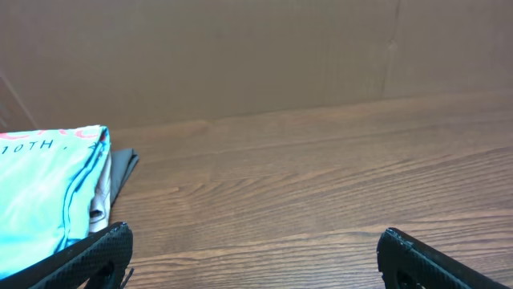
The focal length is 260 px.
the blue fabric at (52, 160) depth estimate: 327 millimetres
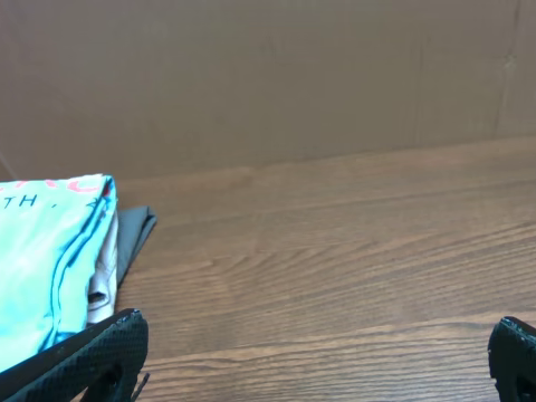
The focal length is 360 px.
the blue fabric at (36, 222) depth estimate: 327 millimetres
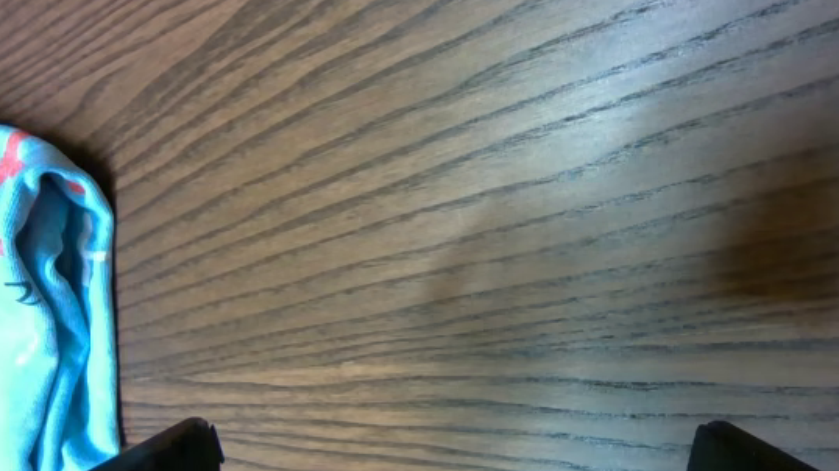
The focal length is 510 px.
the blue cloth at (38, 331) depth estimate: 205 millimetres
